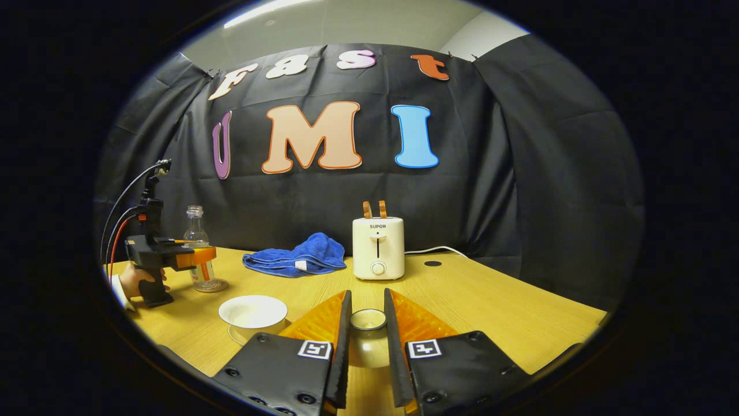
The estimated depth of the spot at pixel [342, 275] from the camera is 50 cm.
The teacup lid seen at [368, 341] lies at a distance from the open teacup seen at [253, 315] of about 16 cm.
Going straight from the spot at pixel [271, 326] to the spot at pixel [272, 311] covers 4 cm.
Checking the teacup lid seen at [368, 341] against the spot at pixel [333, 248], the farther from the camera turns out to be the spot at pixel [333, 248].
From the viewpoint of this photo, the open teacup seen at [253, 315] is 16 cm away.
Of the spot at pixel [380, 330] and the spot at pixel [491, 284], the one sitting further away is the spot at pixel [491, 284].
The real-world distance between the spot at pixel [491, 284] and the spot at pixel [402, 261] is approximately 24 cm.
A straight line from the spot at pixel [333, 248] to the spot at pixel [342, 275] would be 19 cm long.
